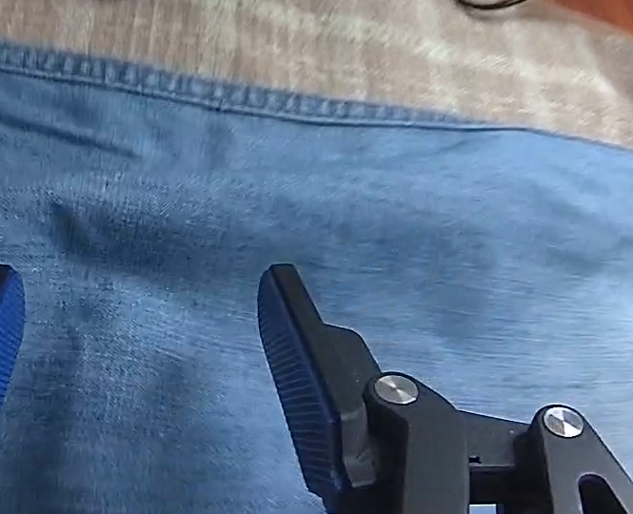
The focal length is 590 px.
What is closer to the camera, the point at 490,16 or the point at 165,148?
the point at 165,148

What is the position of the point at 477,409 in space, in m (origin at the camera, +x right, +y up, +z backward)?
(0.045, -0.042, -0.151)

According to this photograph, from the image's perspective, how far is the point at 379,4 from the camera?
19.3 cm

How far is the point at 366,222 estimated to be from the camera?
157 millimetres

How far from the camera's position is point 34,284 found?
4.74 inches

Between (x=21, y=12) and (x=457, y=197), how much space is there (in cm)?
14.4

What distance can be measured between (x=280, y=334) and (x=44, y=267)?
58 millimetres

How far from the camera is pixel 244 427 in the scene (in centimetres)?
12.6

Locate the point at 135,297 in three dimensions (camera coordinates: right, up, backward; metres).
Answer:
(-0.040, -0.010, -0.128)

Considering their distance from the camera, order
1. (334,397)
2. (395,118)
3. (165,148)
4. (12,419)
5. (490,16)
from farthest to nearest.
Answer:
(490,16), (395,118), (165,148), (12,419), (334,397)

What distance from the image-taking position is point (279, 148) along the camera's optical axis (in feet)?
0.511

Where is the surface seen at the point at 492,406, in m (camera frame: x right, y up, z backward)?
(0.050, -0.042, -0.154)

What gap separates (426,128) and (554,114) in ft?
0.226

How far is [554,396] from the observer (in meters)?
0.162

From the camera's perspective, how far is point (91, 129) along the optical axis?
0.139 metres

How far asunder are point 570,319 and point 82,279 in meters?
0.144

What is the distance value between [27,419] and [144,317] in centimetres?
3.5

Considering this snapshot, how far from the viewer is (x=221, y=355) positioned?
0.131 metres

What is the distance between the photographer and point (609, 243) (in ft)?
0.629

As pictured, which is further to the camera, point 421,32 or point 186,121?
point 421,32

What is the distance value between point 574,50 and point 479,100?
2.96 inches

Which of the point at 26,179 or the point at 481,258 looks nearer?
the point at 26,179

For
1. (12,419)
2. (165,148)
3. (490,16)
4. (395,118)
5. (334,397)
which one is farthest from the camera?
(490,16)
